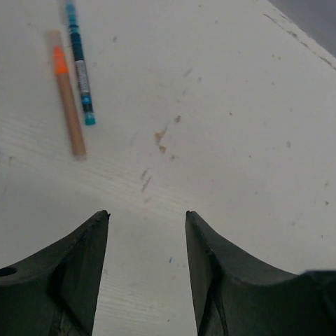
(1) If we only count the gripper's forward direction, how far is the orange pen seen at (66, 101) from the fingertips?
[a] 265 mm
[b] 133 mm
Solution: b
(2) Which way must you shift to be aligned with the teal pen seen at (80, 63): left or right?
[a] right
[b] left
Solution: b
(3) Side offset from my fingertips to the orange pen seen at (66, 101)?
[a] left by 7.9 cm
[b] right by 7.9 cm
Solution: a
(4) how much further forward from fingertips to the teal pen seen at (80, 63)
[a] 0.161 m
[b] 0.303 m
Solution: a
